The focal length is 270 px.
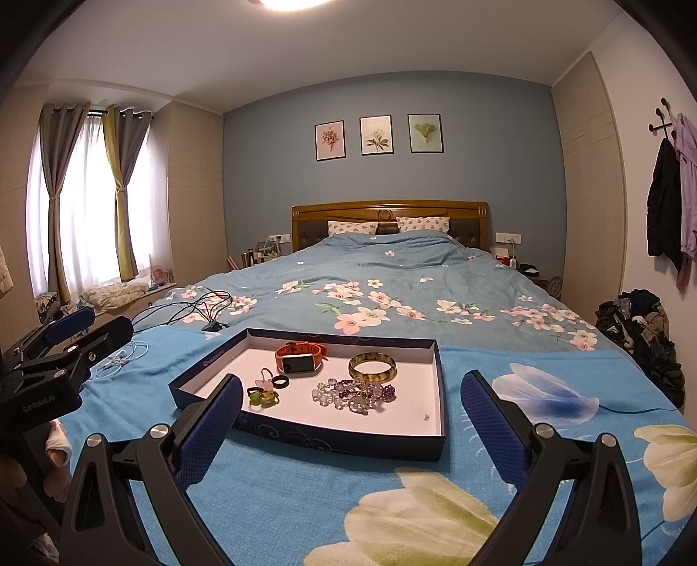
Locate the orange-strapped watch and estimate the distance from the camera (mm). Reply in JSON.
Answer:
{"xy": [301, 358], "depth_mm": 337}

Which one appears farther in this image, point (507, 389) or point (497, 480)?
point (507, 389)

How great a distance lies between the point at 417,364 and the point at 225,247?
3.010 metres

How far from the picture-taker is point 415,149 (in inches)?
80.79

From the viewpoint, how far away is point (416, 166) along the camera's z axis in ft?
6.880

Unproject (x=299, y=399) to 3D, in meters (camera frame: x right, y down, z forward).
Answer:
(-0.057, 0.112, 0.287)

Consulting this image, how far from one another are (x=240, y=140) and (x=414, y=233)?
2.206m

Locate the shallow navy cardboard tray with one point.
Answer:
(438,392)

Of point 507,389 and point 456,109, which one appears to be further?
point 456,109

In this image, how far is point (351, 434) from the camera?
198 millimetres

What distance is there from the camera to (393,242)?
1.979 metres

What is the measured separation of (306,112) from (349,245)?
1537mm

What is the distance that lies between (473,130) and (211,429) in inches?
103.14

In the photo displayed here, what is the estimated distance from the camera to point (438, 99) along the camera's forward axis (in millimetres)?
1827

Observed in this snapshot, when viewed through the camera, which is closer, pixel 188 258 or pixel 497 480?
pixel 497 480

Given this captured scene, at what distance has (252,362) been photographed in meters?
0.371

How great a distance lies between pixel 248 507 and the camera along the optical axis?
14.9 centimetres

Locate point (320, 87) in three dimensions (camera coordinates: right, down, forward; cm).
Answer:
(-29.6, -216.3, 205.7)

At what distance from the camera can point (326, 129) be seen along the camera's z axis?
7.186ft
